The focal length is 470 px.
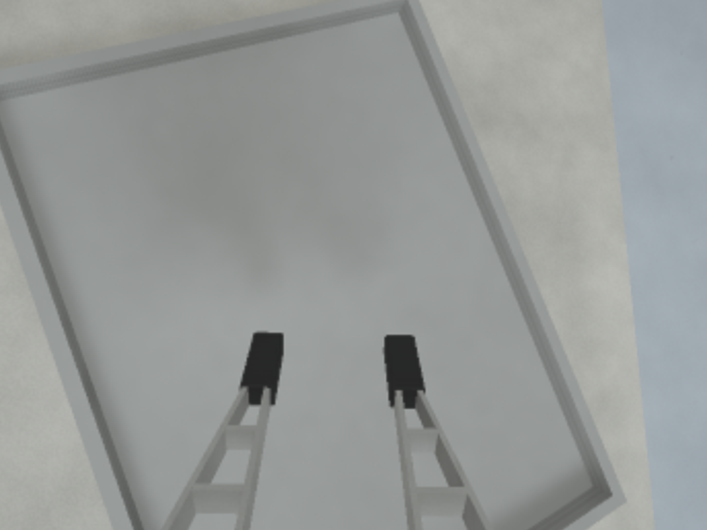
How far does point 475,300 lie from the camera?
20.7 centimetres

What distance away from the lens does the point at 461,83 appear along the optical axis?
0.720ft

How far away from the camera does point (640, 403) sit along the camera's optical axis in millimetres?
228

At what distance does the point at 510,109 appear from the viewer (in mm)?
225

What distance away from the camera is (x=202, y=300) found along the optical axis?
176 millimetres

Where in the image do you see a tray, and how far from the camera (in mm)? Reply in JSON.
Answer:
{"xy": [325, 247], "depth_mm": 191}

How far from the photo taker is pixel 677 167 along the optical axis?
25.1 cm

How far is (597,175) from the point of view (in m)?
0.23

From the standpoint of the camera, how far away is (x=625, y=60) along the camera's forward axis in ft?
0.82

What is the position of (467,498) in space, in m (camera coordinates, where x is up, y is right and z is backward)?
(-0.053, 0.026, -0.113)
